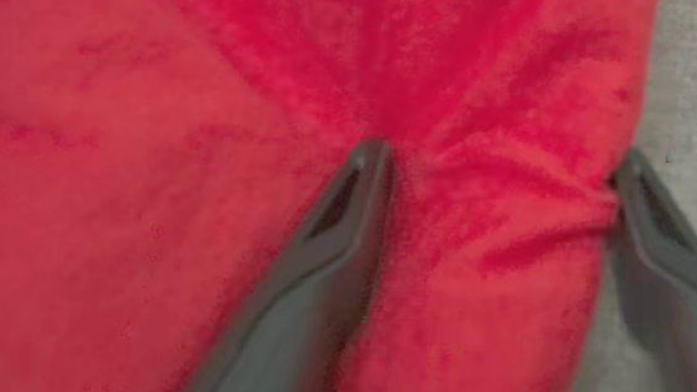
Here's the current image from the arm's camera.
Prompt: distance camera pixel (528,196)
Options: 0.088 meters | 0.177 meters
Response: 0.088 meters

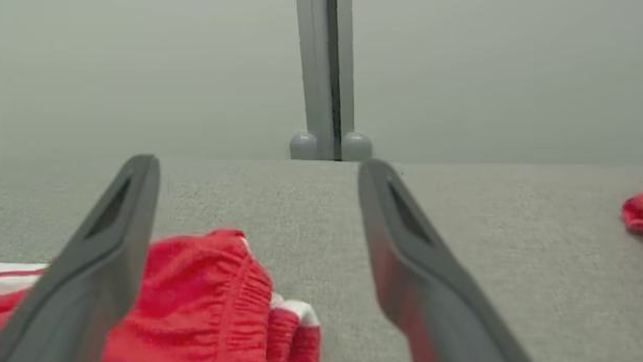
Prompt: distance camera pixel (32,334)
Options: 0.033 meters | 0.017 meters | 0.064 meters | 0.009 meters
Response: 0.064 meters

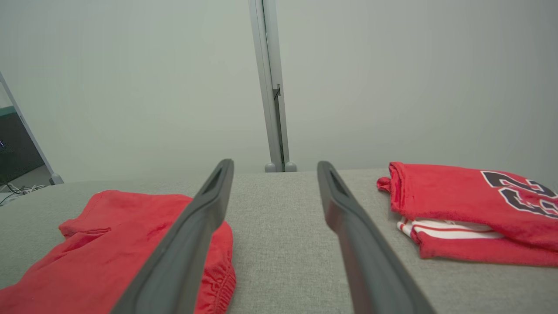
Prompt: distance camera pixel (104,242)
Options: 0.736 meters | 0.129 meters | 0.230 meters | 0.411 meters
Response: 0.230 meters

